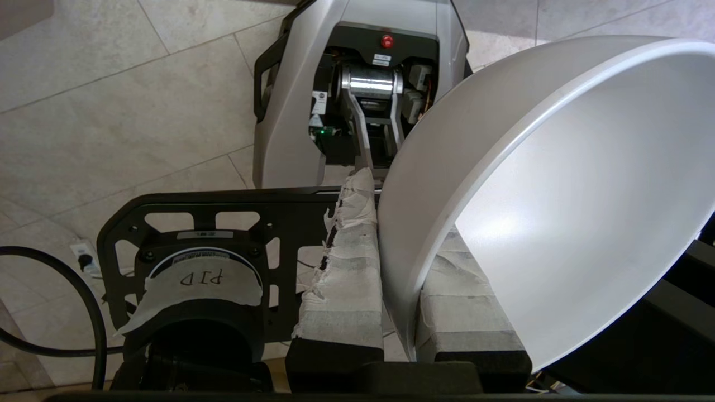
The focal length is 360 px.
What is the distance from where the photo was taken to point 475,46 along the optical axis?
3.760 ft

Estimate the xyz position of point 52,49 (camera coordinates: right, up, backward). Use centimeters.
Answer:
(-77.0, 39.8, -91.6)

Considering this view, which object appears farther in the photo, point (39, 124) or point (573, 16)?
point (573, 16)

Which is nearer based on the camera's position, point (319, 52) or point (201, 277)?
point (201, 277)

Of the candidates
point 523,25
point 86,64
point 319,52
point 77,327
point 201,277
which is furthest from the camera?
point 77,327

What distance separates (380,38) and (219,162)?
0.671 meters

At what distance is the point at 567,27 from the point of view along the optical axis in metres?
1.170

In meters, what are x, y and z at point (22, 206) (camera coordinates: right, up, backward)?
(-1.061, -0.001, -1.147)

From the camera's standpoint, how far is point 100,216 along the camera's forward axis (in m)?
1.224

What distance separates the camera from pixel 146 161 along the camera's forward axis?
1.146 meters

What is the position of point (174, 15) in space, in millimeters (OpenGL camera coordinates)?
(-468, 489, -928)

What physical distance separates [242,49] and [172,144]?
37.5cm

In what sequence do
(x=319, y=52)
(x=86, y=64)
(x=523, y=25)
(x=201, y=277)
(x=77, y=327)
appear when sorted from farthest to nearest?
1. (x=77, y=327)
2. (x=523, y=25)
3. (x=86, y=64)
4. (x=319, y=52)
5. (x=201, y=277)

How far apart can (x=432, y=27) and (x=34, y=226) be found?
1.378 metres

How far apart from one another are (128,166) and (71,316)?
0.784 meters

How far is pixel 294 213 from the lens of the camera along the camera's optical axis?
1.003 ft

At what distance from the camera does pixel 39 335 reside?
1.493 metres

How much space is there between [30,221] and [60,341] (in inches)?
25.85

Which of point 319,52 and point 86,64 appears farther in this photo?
point 86,64

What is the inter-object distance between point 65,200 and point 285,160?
779mm

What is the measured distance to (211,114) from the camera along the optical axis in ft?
3.609

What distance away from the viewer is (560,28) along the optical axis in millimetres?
1167

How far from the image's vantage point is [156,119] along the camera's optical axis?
1.074 meters
